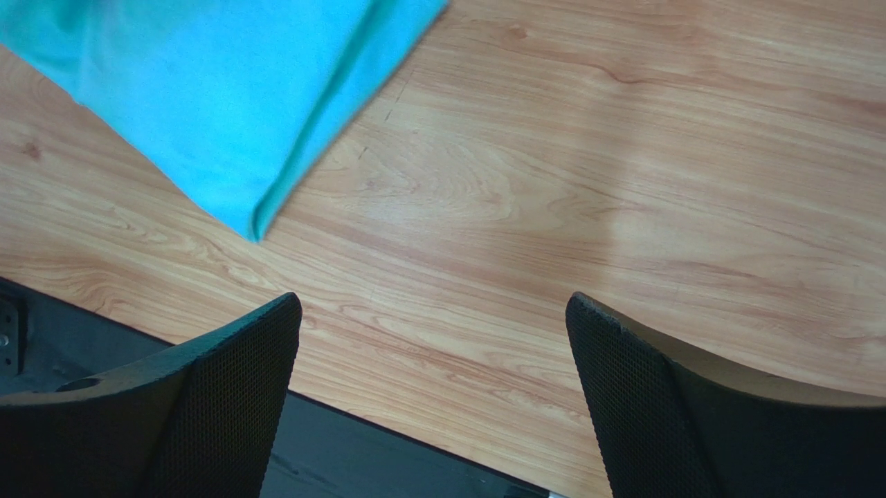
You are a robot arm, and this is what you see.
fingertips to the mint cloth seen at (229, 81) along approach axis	17.5 centimetres.
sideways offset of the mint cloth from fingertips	13.0 centimetres to the left.
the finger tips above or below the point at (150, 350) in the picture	Above.
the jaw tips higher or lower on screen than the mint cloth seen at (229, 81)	Lower.
